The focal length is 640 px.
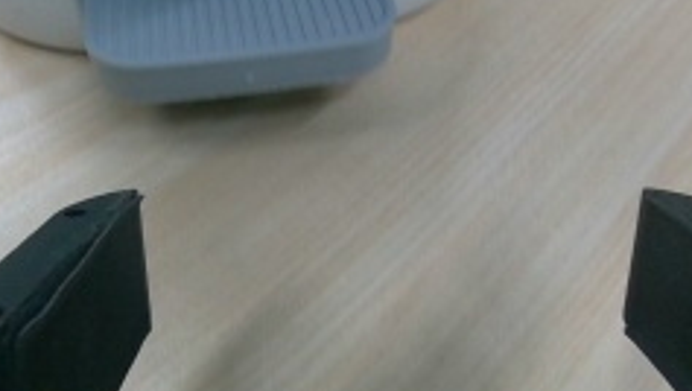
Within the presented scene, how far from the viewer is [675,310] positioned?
0.084m

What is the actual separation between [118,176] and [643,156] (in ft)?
0.438

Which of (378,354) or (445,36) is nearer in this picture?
(378,354)

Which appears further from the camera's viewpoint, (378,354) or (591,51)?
(591,51)

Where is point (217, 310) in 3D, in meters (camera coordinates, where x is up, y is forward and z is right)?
(-0.024, 0.132, -0.027)

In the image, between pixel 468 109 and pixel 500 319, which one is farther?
pixel 468 109

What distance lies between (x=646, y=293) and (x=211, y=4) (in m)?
0.105

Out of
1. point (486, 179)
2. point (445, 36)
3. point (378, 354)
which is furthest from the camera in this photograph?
point (445, 36)

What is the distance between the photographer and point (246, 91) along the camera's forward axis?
0.138 m

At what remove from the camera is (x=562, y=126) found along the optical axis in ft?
0.558

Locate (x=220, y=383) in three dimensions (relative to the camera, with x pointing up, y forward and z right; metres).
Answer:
(-0.036, 0.124, -0.024)

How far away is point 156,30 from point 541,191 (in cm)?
9.8

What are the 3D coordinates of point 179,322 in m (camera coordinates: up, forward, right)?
(-0.026, 0.130, -0.034)

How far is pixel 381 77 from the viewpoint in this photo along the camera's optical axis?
0.574 ft

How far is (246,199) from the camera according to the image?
0.487 feet

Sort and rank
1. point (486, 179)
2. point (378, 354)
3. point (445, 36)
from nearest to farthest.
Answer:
point (378, 354) < point (486, 179) < point (445, 36)

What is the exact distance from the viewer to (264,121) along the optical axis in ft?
0.533

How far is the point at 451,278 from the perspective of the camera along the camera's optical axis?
0.463 ft

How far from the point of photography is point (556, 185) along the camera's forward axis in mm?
159

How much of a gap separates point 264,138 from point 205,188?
0.067 ft

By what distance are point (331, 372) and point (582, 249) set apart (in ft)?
0.216

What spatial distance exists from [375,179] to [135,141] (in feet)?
0.196

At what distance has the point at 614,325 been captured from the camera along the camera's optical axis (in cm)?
13.8
